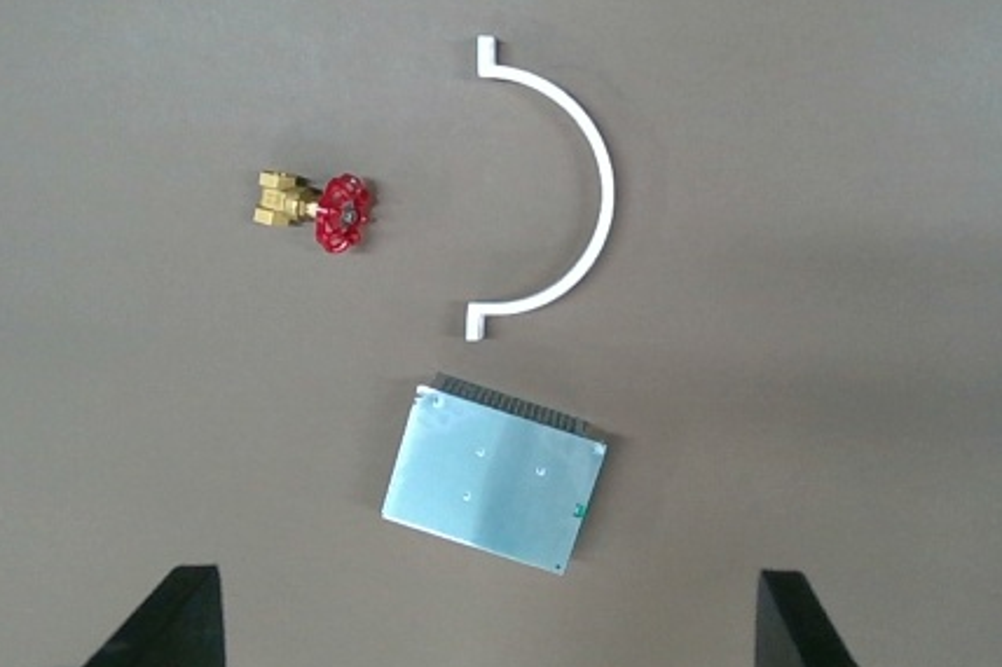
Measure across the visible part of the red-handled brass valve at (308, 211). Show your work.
Actual span ≈ 7.6 cm
Endpoints: (256, 210), (371, 213)
Span in pixels = sqrt((371 - 256)^2 + (213 - 210)^2) = 115 px
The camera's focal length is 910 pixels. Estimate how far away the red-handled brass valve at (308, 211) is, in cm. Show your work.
Distance = focal length * actual span / span in pixels = 910 * 7.6 / 115 = 60.1 cm
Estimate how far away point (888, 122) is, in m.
0.585
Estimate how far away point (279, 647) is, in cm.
67.0
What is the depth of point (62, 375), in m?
0.648
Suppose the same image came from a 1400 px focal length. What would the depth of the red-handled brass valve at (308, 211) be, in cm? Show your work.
Distance = focal length * actual span / span in pixels = 1400 * 7.6 / 115 = 92.5 cm
